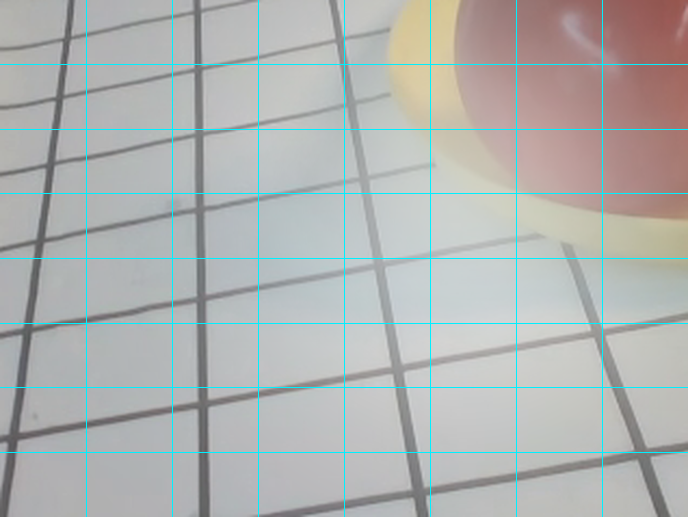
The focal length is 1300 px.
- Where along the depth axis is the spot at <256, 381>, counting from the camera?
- 32cm
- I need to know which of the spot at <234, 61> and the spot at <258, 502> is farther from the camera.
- the spot at <234, 61>
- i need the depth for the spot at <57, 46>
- 47cm
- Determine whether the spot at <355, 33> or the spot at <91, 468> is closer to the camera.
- the spot at <91, 468>
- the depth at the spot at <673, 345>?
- 31cm
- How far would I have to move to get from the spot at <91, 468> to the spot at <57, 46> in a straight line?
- 21cm
